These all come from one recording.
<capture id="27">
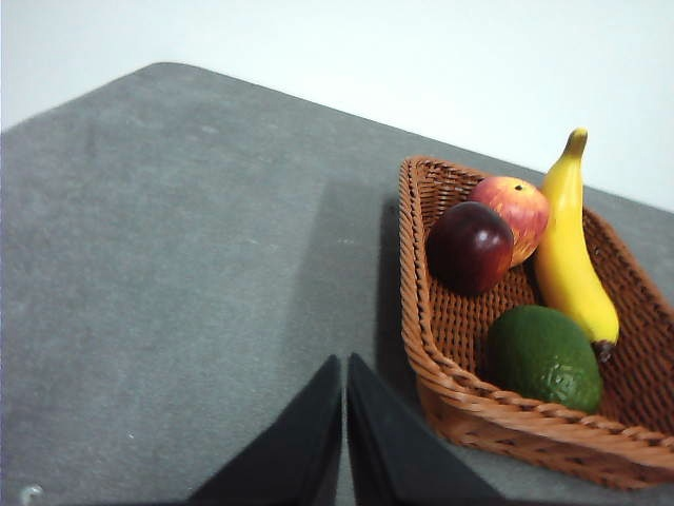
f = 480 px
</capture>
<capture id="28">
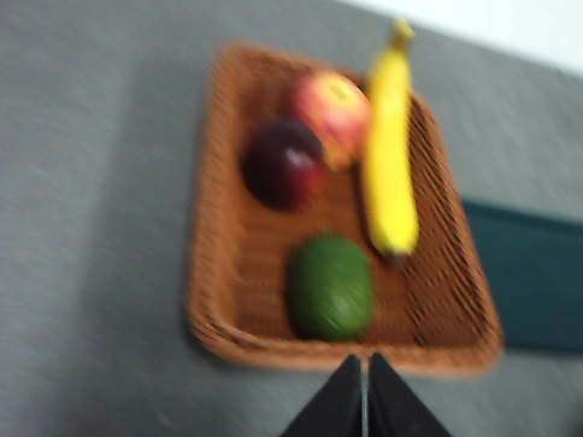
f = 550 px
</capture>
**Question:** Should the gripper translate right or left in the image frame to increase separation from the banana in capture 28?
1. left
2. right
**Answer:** 1. left

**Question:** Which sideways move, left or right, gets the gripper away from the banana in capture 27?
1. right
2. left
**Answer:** 2. left

